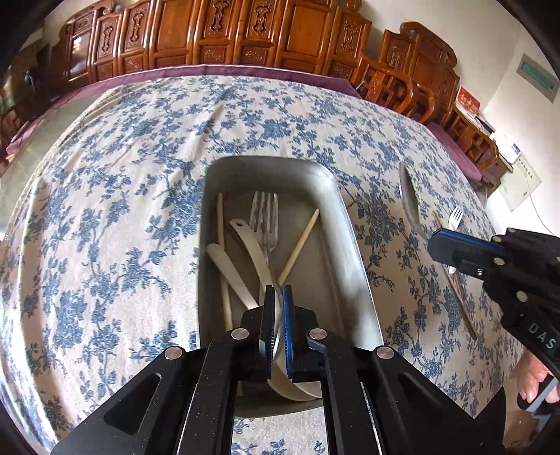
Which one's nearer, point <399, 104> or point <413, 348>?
point <413, 348>
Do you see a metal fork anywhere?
yes
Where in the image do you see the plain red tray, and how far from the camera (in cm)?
not visible
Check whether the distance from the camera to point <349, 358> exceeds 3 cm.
yes
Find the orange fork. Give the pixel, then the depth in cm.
orange fork not found
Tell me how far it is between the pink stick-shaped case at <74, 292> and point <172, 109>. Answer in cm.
not in view
